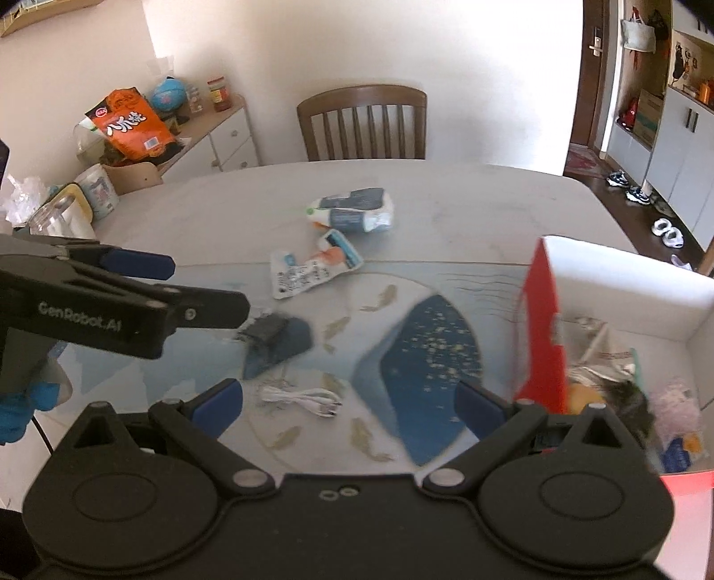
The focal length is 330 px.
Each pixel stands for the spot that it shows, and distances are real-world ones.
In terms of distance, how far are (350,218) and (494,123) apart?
37.77 inches

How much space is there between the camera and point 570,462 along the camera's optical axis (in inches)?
2.05

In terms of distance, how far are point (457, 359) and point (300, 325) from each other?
16.4cm

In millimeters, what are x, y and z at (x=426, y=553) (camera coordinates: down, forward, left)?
(37, 38, -11)

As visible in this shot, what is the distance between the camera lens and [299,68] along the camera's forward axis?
0.934 metres

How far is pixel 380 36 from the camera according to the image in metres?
0.812

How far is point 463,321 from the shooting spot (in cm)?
32.8

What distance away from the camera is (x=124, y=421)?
7.3 cm

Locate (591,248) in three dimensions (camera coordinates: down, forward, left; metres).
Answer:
(-0.050, 0.236, -0.217)

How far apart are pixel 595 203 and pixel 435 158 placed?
79.6 centimetres

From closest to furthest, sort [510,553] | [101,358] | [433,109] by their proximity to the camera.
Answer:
[510,553] < [101,358] < [433,109]

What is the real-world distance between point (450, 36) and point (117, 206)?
1.097 metres

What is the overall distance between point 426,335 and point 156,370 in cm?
30.1

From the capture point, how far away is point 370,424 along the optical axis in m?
0.271

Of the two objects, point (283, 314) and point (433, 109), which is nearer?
point (283, 314)

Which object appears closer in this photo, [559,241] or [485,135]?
[559,241]

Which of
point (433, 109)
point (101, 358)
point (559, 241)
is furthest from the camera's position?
point (433, 109)

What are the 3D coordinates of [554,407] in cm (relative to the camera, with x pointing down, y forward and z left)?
(6.4, 16.8, -12.6)

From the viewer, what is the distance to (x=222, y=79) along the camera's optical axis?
933 millimetres

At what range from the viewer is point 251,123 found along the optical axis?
1.116m

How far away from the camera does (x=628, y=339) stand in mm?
272

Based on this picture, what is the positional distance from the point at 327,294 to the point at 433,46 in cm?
97.8

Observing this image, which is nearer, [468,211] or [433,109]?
[468,211]
